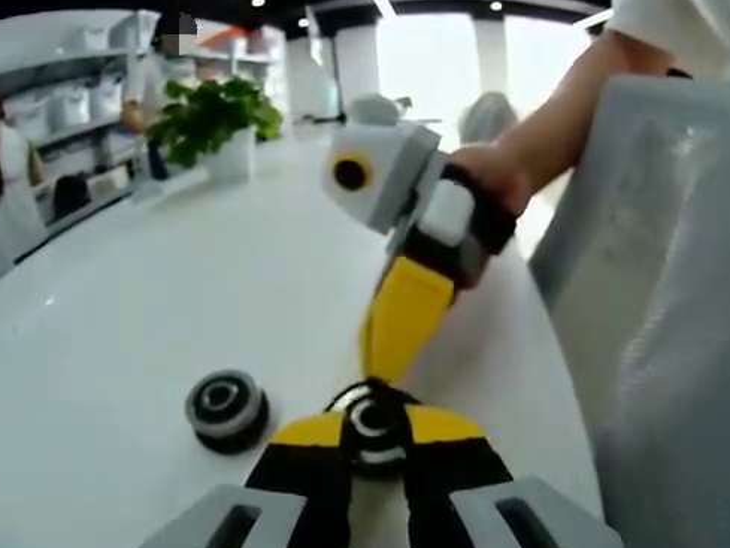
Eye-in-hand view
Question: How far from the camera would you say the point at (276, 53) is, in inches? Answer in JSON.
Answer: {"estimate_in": 151.1}

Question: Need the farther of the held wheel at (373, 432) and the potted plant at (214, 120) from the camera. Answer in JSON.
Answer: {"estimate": "potted plant"}

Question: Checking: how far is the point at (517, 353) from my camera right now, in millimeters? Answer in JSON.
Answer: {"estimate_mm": 169}

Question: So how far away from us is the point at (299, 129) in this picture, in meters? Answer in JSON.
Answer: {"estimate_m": 1.872}

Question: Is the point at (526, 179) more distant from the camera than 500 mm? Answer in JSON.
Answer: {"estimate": false}

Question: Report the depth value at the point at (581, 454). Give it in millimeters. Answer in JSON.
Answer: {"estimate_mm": 103}

